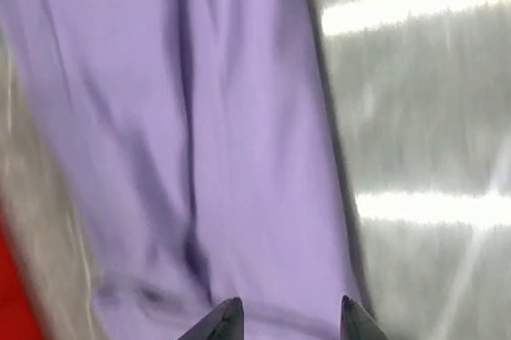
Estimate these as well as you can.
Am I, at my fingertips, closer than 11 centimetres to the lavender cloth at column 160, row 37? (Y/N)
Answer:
N.
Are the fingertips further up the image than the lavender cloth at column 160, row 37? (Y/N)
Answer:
N.
